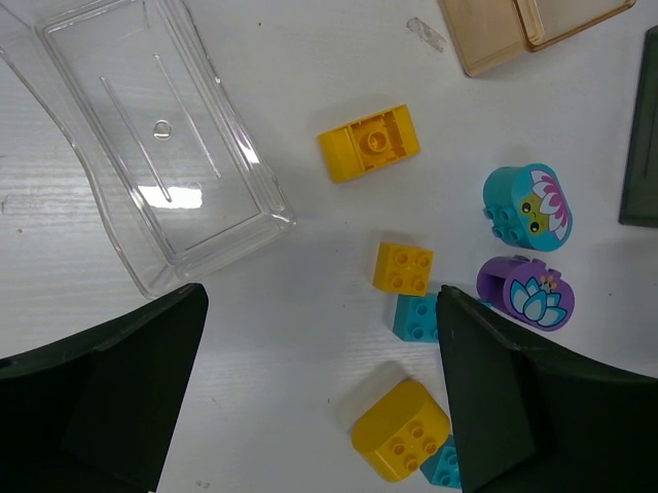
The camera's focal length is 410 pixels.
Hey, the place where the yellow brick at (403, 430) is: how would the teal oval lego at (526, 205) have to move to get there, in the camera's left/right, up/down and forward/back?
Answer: Left 8.4 cm; down 14.5 cm; back 1.0 cm.
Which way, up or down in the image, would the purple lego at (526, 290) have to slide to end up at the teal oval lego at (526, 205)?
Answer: Up.
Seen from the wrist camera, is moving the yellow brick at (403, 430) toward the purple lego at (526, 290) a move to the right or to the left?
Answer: Right.
